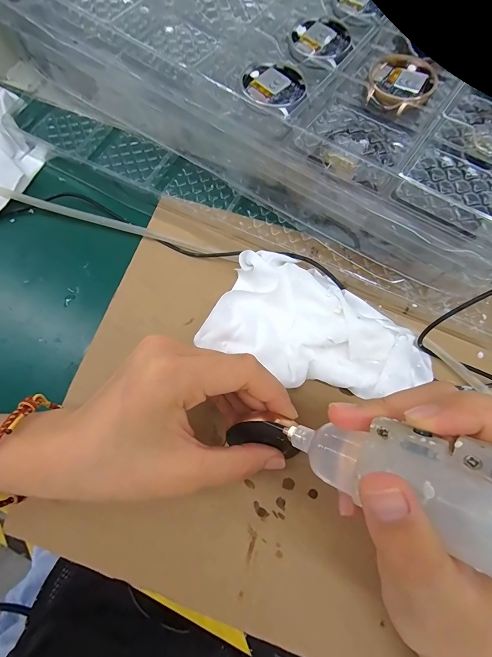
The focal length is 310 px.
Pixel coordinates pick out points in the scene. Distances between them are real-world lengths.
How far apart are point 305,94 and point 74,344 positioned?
239mm

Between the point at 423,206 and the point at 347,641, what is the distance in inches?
9.91

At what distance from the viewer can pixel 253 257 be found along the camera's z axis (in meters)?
0.213

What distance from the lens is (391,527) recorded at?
0.319 ft

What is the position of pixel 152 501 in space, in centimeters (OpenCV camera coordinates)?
(-5.9, 10.9, 20.0)

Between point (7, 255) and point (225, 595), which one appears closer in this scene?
point (225, 595)

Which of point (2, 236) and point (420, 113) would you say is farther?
point (2, 236)

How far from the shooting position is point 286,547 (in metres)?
0.191

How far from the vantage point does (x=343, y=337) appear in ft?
0.669

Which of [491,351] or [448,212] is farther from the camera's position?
[491,351]

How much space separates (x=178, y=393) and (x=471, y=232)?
0.605 ft

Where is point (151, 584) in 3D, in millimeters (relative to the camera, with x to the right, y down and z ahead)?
(-56, 153, 188)

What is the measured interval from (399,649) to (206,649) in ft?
0.579

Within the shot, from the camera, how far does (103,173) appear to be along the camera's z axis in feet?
0.889

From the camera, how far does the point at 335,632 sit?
0.588 feet

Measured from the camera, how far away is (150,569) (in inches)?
7.52

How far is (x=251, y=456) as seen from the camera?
16.1 cm

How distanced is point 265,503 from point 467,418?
0.137m

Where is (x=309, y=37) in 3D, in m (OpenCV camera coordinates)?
(0.045, -0.207, 0.224)

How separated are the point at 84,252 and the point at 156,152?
0.364ft

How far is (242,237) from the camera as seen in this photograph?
25.1 cm

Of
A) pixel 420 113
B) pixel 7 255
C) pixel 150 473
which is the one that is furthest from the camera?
pixel 7 255

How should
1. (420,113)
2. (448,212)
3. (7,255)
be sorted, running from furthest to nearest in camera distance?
1. (7,255)
2. (420,113)
3. (448,212)
